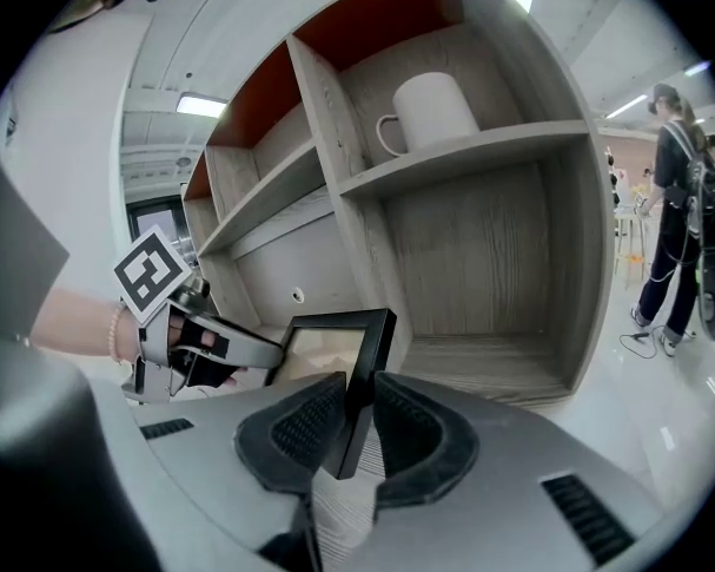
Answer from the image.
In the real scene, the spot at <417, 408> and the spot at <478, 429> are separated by 3.0 centimeters, point to point.
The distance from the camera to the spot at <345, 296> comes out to 41.1 centimeters.
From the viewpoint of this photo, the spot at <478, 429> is 4.4 centimeters away.
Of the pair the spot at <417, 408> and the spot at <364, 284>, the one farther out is the spot at <364, 284>.
